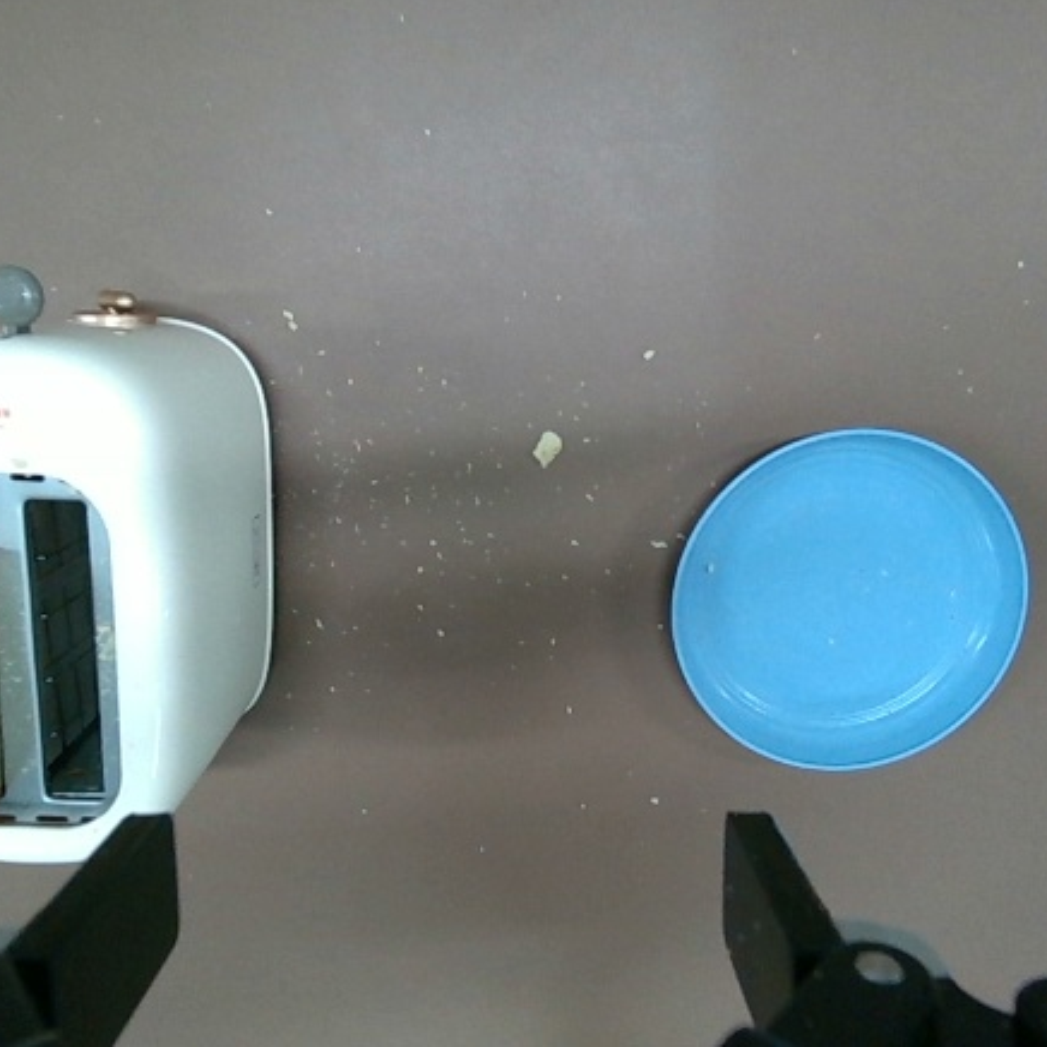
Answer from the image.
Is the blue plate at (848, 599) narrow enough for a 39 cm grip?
Yes.
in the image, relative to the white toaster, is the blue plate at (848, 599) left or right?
Right.
